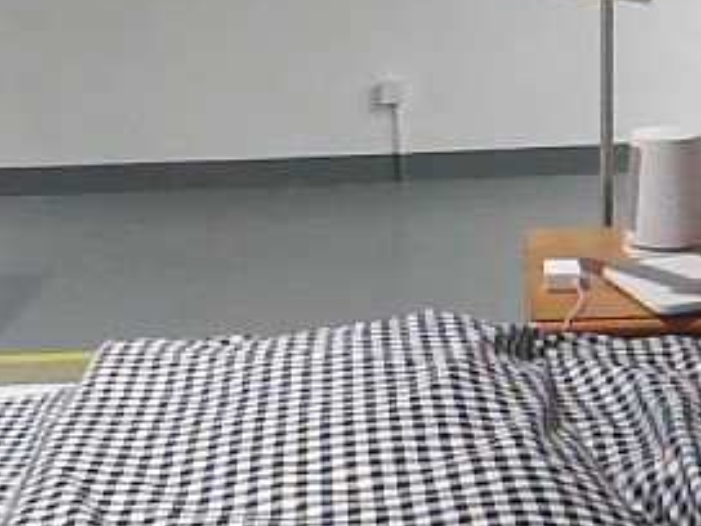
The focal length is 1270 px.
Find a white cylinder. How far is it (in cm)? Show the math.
Location: (668, 155)
Opposite edges: (665, 251), (669, 127)
Size in the image = √((669 - 665)² + (251 - 127)²) = 124 px
True size ≈ 18.6 cm
Distance from the camera = focal length · true size / size in the image = 1270 · 18.6 / 124 = 190.5 cm
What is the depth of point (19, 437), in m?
1.41
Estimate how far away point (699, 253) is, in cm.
191.1
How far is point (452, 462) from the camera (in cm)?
107.8
